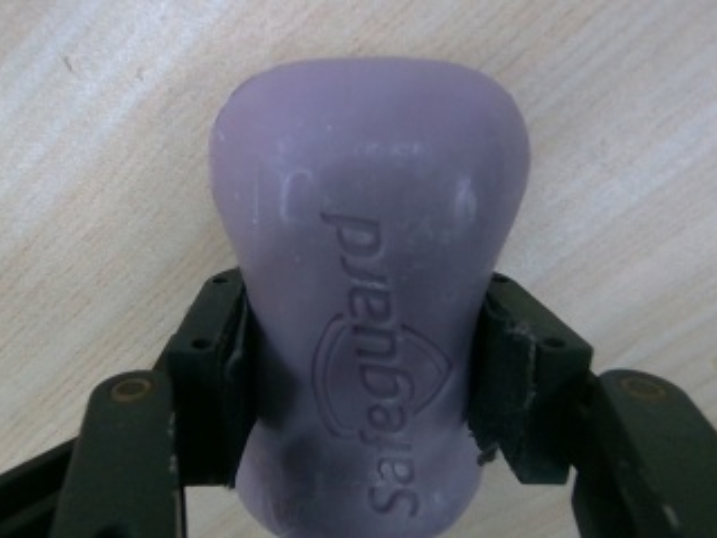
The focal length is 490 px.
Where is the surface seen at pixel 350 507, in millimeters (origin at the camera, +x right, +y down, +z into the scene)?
(-1, 40, 81)

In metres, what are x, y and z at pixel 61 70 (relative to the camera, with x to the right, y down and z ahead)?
(-0.056, -0.037, 0.086)

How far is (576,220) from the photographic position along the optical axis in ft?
0.352

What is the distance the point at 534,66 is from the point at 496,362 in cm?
5.7

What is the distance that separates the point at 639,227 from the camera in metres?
0.109

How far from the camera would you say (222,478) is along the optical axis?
7.2 cm

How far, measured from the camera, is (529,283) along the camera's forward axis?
0.367ft

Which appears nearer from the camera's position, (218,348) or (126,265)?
(218,348)

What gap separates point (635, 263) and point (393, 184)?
71mm

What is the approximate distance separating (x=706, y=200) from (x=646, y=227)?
1.3 centimetres

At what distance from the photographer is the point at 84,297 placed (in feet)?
0.335

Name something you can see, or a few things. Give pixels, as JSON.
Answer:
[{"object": "purple soap bar", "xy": [368, 279]}]

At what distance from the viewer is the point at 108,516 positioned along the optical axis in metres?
0.046

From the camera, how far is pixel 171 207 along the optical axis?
97 mm

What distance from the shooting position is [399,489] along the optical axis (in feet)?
0.267

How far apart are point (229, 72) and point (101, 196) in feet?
0.118

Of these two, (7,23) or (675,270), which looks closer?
(7,23)

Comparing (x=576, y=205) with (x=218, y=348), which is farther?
(x=576, y=205)
